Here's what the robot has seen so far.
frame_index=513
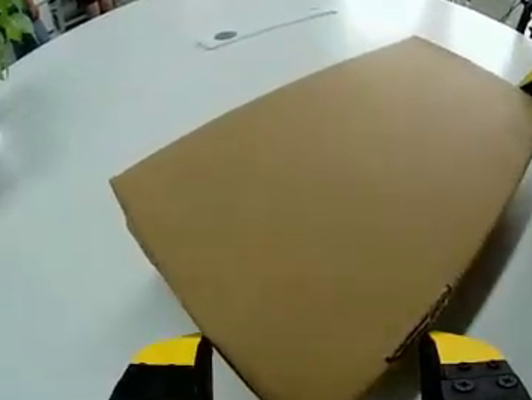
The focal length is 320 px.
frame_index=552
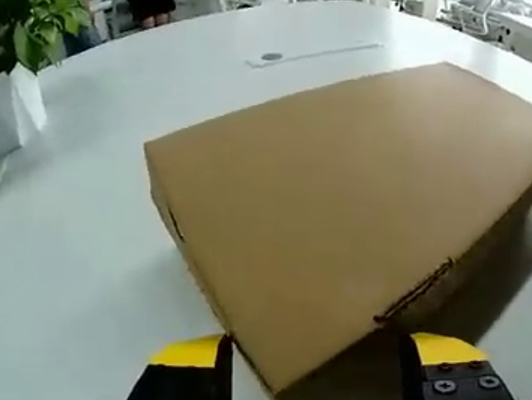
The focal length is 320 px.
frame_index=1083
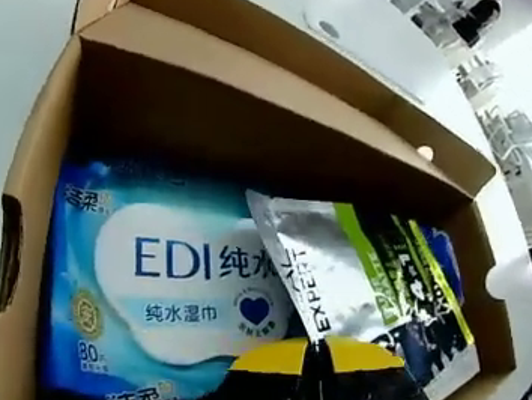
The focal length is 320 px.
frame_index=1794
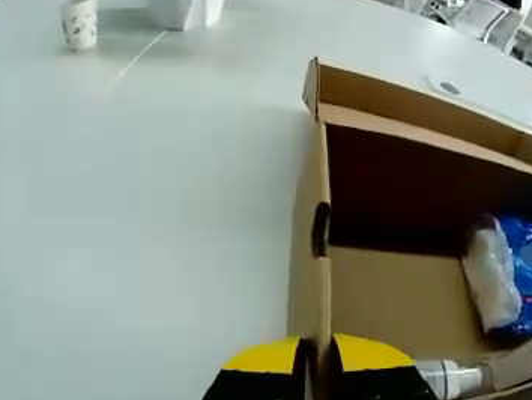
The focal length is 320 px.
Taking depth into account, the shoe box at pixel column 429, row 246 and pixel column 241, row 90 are 26.5 cm apart.
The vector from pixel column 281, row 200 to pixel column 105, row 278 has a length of 15.1 cm.
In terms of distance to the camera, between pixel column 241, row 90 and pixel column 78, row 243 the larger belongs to pixel column 241, row 90.
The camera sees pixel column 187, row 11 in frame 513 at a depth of 63.2 cm.
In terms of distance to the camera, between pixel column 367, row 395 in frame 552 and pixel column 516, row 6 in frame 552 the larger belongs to pixel column 516, row 6 in frame 552.
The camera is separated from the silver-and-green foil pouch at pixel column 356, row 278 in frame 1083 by 15.0 cm.
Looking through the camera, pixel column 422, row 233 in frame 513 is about 12.3 cm away.
